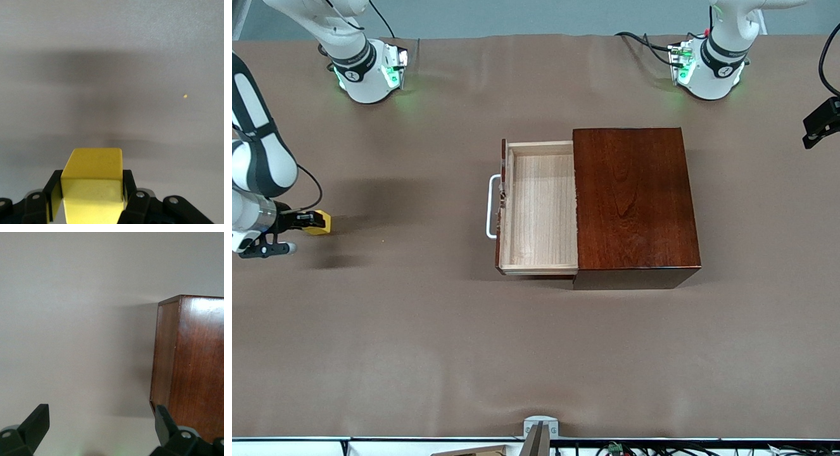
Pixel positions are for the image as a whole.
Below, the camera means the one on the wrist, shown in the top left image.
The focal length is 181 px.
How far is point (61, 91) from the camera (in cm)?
20.0
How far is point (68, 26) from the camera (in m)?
0.176
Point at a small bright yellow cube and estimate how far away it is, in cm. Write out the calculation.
Pixel: (92, 184)
Edges: (61, 185), (122, 185)
Size in pixels = 122 - 61 = 61 px
True size ≈ 4.6 cm
Distance = focal length * true size / size in pixels = 181 * 4.6 / 61 = 13.6 cm
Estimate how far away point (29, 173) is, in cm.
24.6
